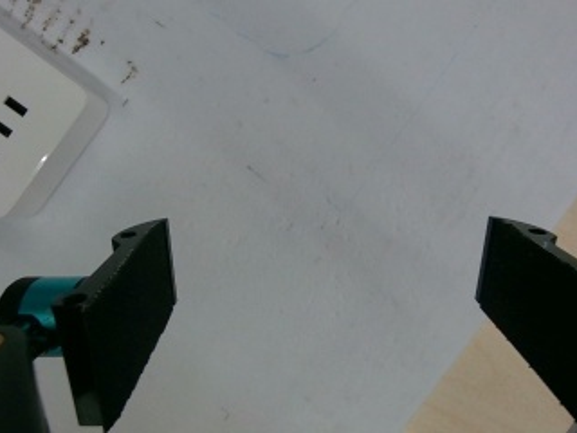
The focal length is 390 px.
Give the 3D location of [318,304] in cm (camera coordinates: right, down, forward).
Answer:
(1.9, 5.6, 25.2)

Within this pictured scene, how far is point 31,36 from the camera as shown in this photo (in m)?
0.230

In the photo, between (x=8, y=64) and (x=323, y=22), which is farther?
(x=323, y=22)

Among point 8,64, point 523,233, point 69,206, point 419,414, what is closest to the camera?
point 523,233

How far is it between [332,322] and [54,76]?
8.41 inches

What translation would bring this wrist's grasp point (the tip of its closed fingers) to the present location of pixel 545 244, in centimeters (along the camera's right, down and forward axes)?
(4.7, 0.0, -2.9)

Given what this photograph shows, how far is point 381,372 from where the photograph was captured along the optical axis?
0.257 metres

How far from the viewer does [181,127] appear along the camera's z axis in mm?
239

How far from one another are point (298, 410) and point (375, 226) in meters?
0.130

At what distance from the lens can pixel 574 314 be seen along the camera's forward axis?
0.073m

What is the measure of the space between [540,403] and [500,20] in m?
0.256

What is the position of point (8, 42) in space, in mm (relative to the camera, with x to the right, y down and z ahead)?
(-147, -91, 202)

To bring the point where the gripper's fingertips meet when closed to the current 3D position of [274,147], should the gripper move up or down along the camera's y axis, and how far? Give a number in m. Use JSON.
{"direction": "up", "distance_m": 0.050}

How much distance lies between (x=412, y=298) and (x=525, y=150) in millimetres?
122

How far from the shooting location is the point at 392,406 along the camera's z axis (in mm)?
259

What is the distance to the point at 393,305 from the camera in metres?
0.255

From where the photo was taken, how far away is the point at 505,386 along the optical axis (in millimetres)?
266

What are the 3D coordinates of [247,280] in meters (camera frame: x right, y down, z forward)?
(-0.026, 0.040, 0.248)

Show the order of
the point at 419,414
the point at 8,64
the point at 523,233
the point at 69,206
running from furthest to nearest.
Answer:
the point at 419,414, the point at 69,206, the point at 8,64, the point at 523,233

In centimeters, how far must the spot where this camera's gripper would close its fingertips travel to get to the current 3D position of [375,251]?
14.9

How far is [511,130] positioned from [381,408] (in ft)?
0.658

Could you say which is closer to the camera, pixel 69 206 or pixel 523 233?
pixel 523 233

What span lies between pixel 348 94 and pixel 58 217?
194mm

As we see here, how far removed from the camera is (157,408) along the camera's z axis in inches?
9.77

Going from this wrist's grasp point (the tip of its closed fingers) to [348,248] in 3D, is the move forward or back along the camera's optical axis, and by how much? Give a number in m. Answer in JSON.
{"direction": "forward", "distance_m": 0.138}

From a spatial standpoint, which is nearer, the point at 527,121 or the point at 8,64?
the point at 8,64

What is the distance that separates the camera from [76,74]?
0.763 feet
